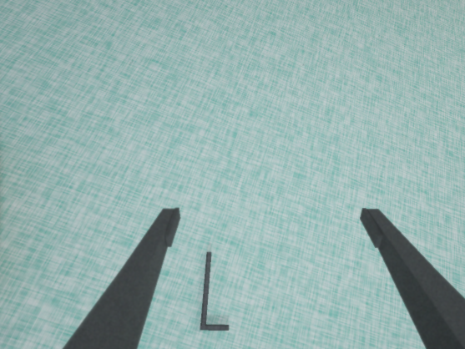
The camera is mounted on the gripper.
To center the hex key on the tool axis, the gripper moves 1.6 inches left and 3.8 inches down.
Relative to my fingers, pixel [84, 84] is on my left.
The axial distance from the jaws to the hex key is 1.1 inches.
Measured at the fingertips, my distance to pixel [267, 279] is 4.3 inches.
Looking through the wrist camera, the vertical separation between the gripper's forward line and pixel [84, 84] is 1.0 inches up.
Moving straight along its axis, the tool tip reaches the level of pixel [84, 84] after 5.8 inches.
